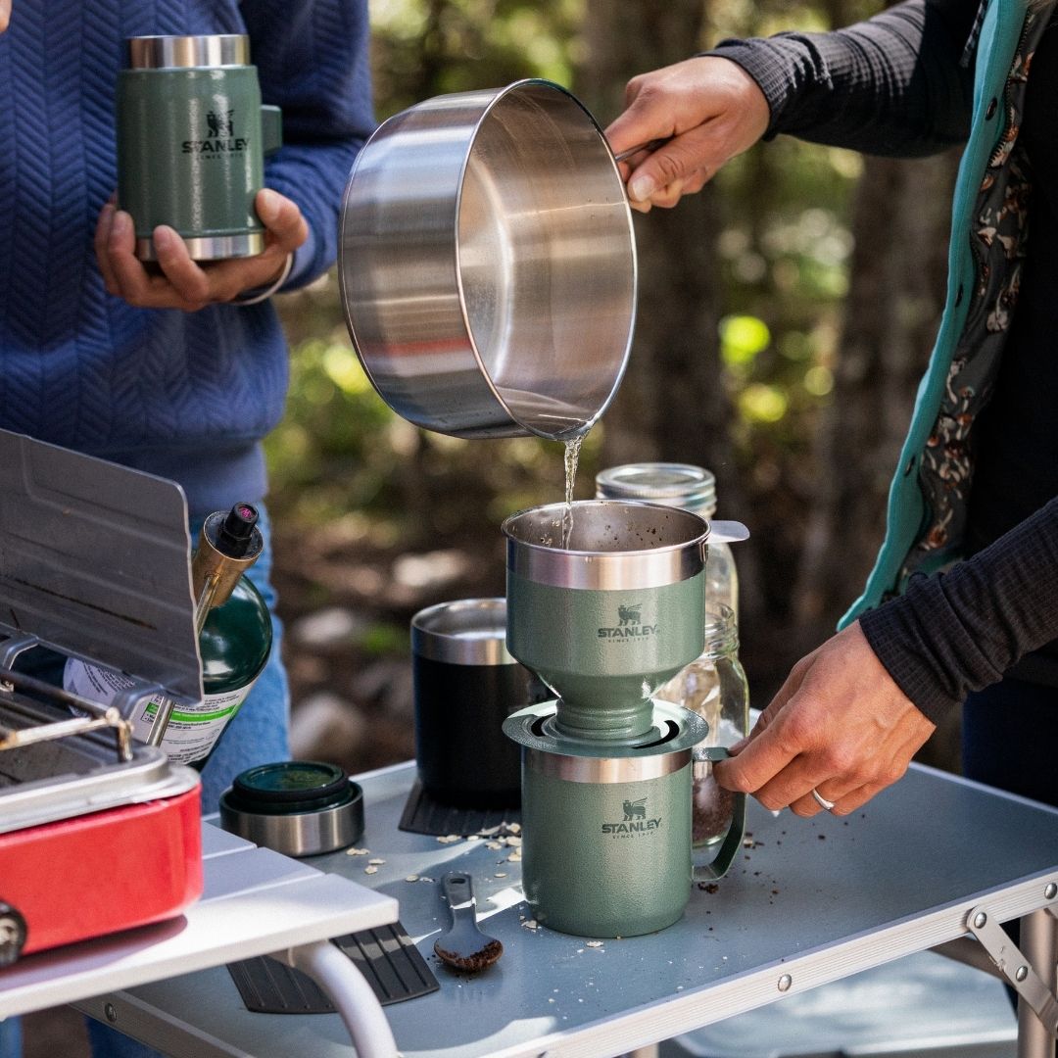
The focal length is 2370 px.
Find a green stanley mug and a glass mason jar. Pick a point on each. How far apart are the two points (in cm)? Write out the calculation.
Green stanley mug: pixel (613, 827), depth ≈ 111.7 cm
Glass mason jar: pixel (723, 718), depth ≈ 132.6 cm
Difference in the image plane ≈ 7.7 cm
Depth difference = 132.6 - 111.7 = 20.9 cm
Straight-line distance = sqrt(difference in the image plane^2 + depth difference^2) = sqrt(7.7^2 + 20.9^2) = 22.3 cm
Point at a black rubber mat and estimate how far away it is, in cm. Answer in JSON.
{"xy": [367, 954], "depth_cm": 112.0}
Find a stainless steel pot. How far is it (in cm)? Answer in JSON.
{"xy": [491, 264], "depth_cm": 125.5}
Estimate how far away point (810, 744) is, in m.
1.13
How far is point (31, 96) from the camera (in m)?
1.29
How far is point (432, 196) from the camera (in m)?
1.09
